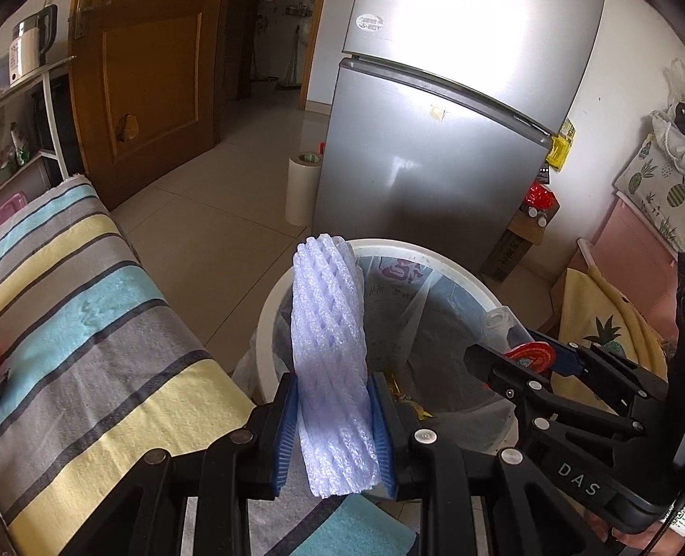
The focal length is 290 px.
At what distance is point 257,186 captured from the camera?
1.22 metres

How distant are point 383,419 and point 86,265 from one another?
23.4 centimetres

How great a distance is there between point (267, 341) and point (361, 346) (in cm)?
10.6

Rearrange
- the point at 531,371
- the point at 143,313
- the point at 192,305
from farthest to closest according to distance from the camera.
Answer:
the point at 192,305 > the point at 143,313 > the point at 531,371

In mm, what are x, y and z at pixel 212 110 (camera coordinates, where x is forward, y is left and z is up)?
(1277, 686, 928)

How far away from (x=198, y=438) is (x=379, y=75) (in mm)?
651

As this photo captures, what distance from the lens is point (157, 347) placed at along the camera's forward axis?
0.14 meters

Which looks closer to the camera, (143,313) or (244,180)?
(143,313)

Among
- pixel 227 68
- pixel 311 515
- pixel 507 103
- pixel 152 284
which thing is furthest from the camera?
pixel 227 68

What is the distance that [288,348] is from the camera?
25.2cm

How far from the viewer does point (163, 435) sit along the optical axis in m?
0.11

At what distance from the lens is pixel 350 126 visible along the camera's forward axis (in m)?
0.60

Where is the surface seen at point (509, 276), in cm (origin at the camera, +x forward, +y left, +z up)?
(110.4, -71.3, 2.2)

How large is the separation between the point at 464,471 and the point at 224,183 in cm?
135.0

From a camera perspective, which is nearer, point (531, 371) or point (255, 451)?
point (255, 451)

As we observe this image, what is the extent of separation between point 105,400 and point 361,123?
0.65m

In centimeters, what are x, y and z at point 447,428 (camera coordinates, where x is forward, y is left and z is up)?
(25.7, -11.0, -15.2)

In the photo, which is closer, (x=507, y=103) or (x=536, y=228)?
(x=507, y=103)

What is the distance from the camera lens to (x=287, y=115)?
2.06m

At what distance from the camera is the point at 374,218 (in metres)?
0.74

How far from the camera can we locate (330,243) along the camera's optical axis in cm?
13.6

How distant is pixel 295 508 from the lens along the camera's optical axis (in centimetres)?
9.7
